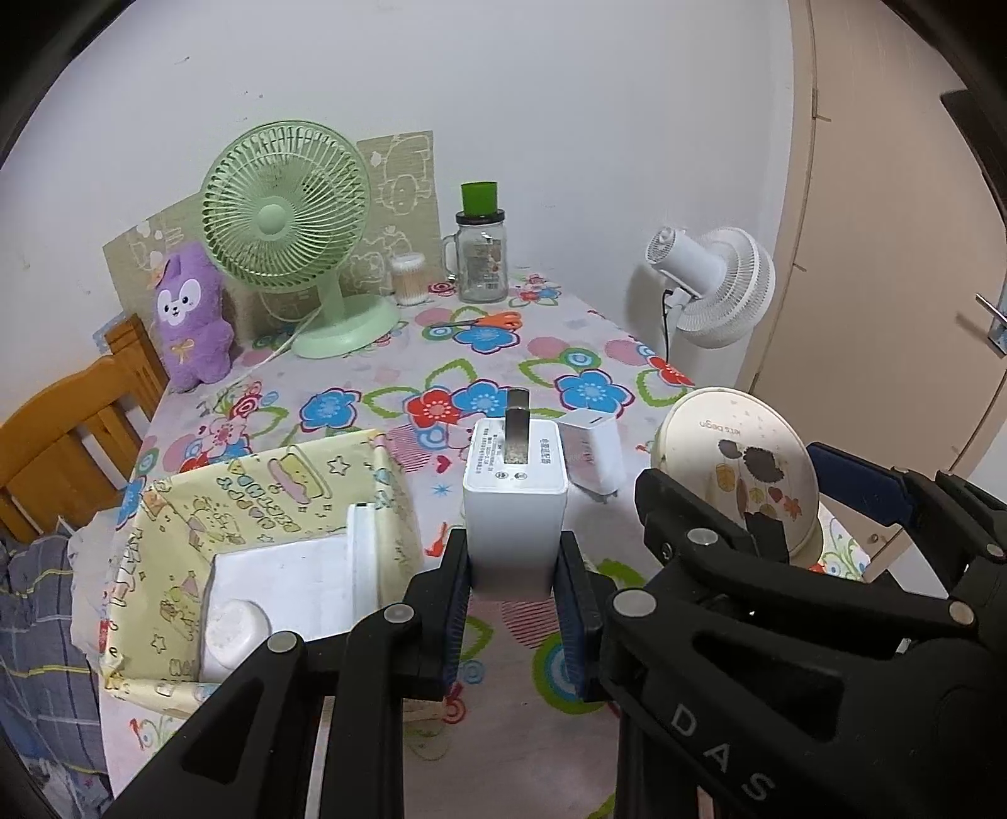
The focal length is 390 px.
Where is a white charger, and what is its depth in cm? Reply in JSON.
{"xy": [515, 484], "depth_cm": 8.9}
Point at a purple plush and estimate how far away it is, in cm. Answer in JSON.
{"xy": [197, 339], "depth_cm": 41.7}
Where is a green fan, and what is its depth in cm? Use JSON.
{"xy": [288, 191], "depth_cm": 29.3}
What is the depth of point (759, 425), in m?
0.13
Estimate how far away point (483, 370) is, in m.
0.44
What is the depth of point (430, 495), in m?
0.31
